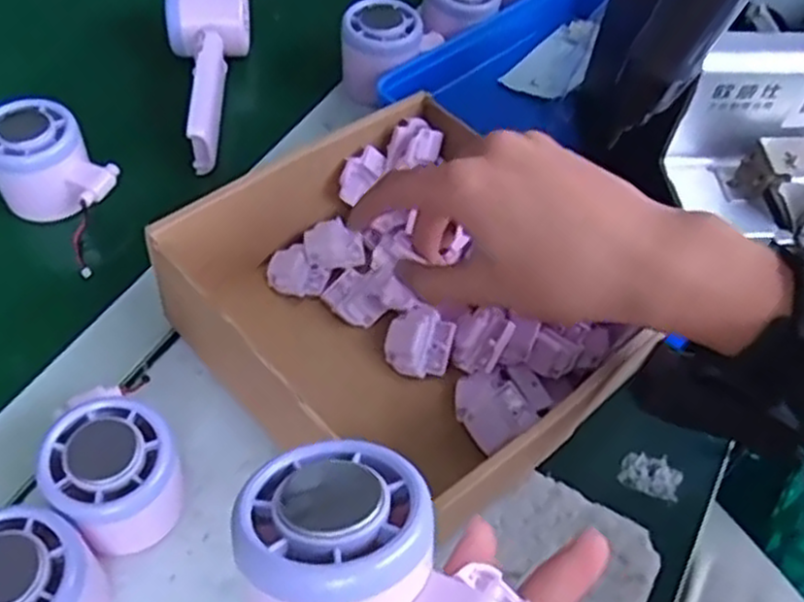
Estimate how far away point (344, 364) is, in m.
0.389
